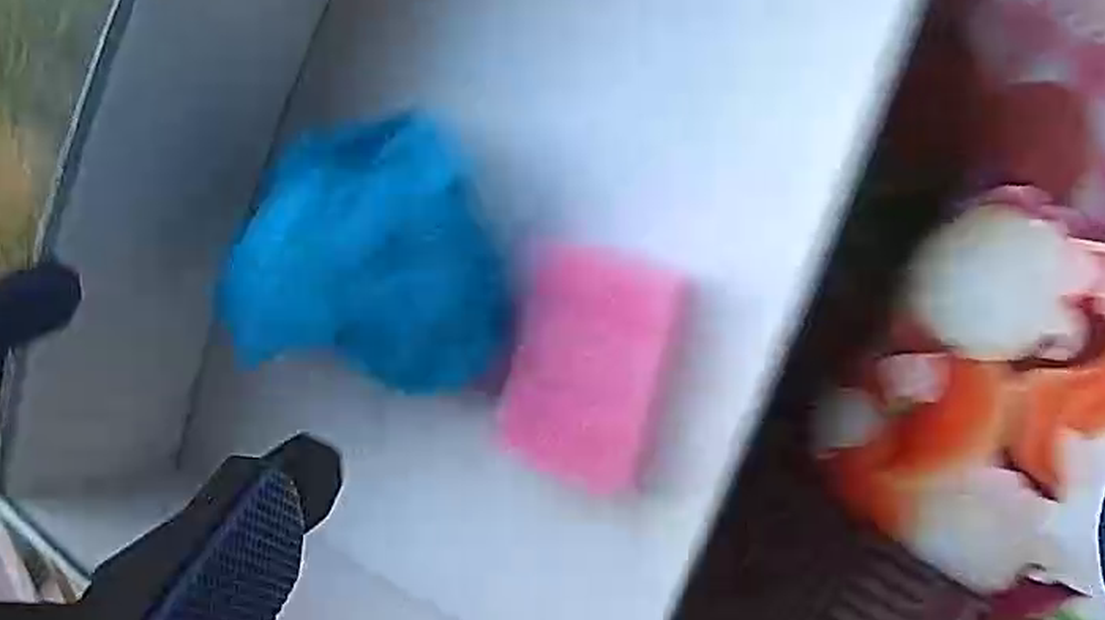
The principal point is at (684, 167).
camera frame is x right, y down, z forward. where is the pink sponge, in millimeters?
-30, 38, 284

